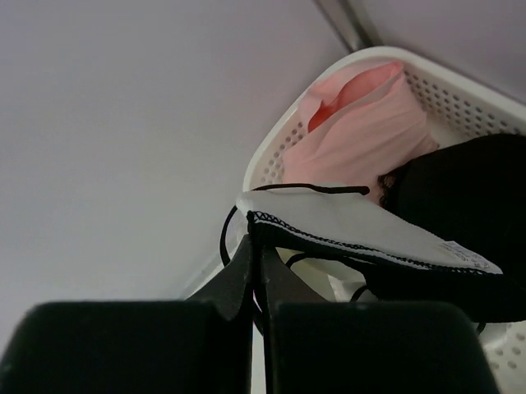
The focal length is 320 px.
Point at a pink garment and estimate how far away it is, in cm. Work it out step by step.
Position in the image: (370, 123)
Endpoints: (296, 112), (436, 143)
Size in pixels = √((436 − 296)² + (143 − 112)²) = 143 px
Real size ≈ 14.5 cm
Depth = focal length × real size / size in pixels = 320 × 14.5 / 143 = 32.4 cm
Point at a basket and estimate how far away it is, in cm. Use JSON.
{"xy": [460, 90], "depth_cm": 27.3}
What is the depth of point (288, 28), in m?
0.317
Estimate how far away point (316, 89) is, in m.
0.336
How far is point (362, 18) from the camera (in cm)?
33.0
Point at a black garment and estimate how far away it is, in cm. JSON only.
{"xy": [468, 190], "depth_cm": 24.6}
